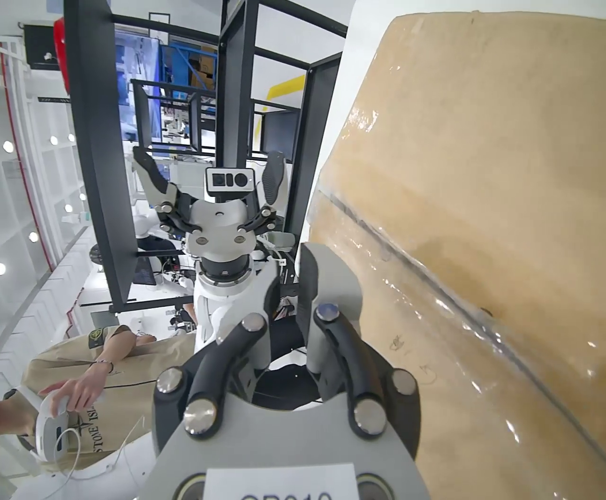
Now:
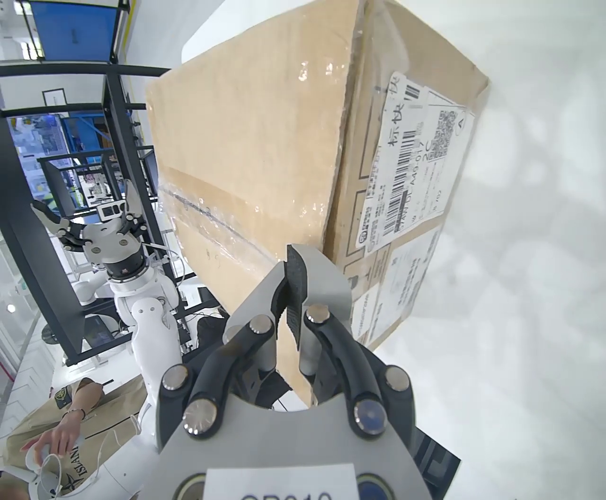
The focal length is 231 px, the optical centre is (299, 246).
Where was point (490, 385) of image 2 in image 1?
out of view
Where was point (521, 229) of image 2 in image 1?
out of view
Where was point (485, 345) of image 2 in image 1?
out of view
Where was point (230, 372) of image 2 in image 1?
on the gripper
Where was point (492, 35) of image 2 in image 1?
out of view
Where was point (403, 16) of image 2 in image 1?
out of view
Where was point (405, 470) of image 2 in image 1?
on the gripper
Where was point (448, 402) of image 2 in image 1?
out of view
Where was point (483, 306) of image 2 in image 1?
out of view
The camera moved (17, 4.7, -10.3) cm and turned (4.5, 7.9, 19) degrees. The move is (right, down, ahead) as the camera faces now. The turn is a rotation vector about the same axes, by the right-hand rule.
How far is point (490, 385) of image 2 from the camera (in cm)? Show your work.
Match in image 1: out of view, so can't triangulate
Depth: about 22.5 cm
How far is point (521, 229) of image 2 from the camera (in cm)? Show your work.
Match in image 1: out of view, so can't triangulate
Depth: about 17.2 cm
